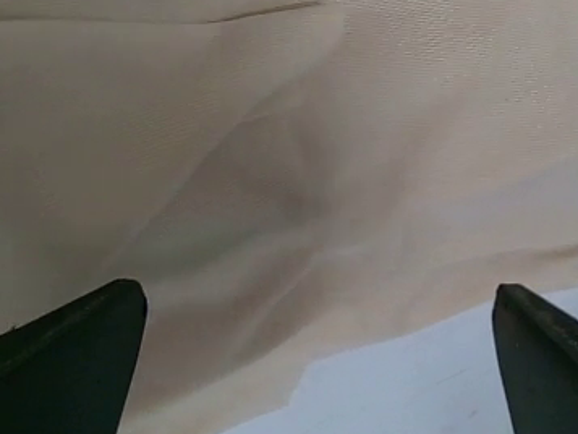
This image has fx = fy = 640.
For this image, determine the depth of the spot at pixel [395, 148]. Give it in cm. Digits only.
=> 20.4
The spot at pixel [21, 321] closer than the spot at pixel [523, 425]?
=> No
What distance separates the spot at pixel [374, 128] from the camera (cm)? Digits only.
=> 19.7
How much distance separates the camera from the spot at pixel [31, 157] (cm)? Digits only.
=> 15.7
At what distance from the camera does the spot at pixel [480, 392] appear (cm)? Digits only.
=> 36.3
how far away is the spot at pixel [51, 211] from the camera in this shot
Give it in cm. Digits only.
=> 16.5
